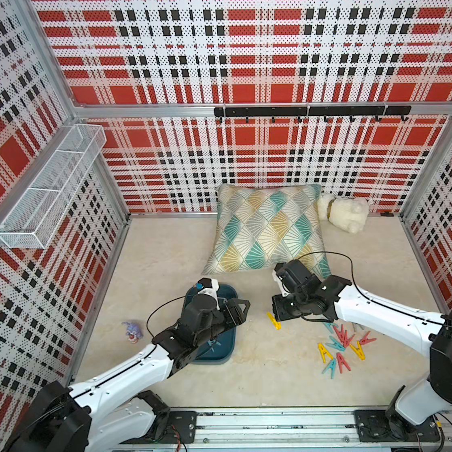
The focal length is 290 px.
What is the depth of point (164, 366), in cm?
55.9
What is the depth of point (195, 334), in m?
0.626
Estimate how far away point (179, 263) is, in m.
1.090
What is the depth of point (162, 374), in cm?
56.7
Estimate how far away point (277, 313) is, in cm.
73.5
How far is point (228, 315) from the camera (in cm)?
73.0
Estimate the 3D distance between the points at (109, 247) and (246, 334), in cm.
66.1
